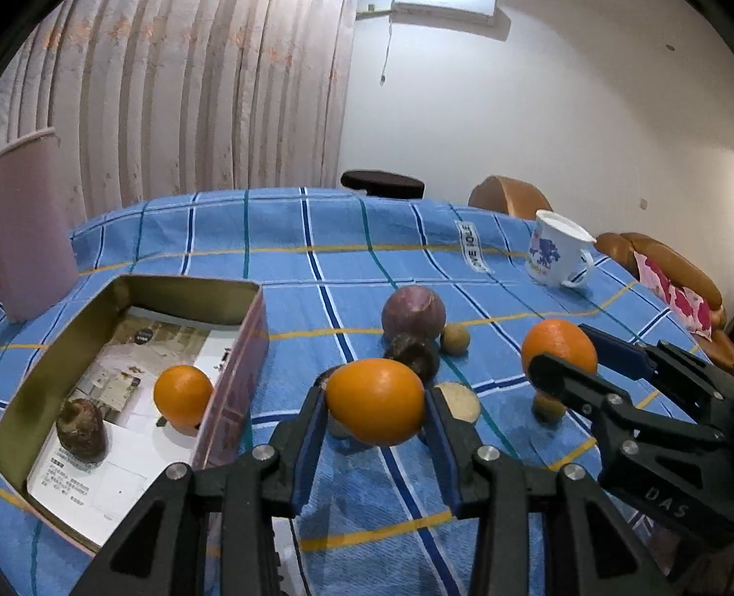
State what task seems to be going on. The fruit seems to be getting sorted into the open tin.
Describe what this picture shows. A black gripper holds an orange fruit above a table with a blue striped cloth, where an open rectangular tin, other fruit and a white mug also sit.
Estimate how far from the lens the dark fruit at (413, 355) is. Use centimeters. Roughly is fine. Just the number. 19
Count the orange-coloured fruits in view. There are three orange-coloured fruits.
Distance of the purple round fruit at (413, 312) from the lens, in centimeters? Roughly is fine. Just the number. 21
What's the depth to the spot at pixel (387, 333), in centimeters? Roughly is fine. Just the number. 23
I'd like the distance from the camera to the open pink tin at (234, 373). Use centimeters. Roughly is fine. Just the number. 14
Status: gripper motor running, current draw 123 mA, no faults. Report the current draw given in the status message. 123 mA
